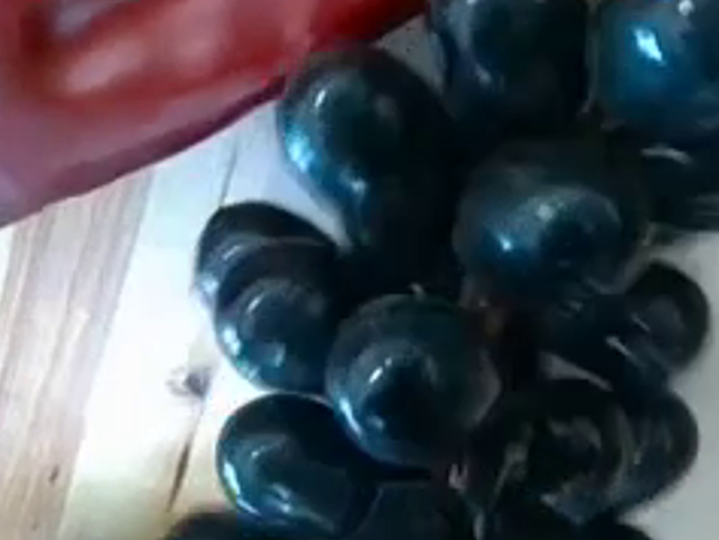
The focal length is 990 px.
Question: From the camera's point of view, is the dark grapes at pixel [511, 204] or the spot at pixel [128, 383] farther away?
Answer: The spot at pixel [128, 383].

Question: The spot at pixel [526, 429] from the dark grapes at pixel [511, 204], distance?
Answer: 26 mm.

Question: Distance of the spot at pixel [583, 119] from the lens?
Answer: 109 mm.

Question: Seen from the camera, which is farther off, the spot at pixel [526, 429] or the spot at pixel [198, 459]?
Answer: The spot at pixel [198, 459].

Question: Guess how far the spot at pixel [25, 480] is from the lens.
Answer: 197 mm.

Question: Say which is more distant from the camera: the spot at pixel [583, 429] or the spot at pixel [229, 168].
Answer: The spot at pixel [229, 168].

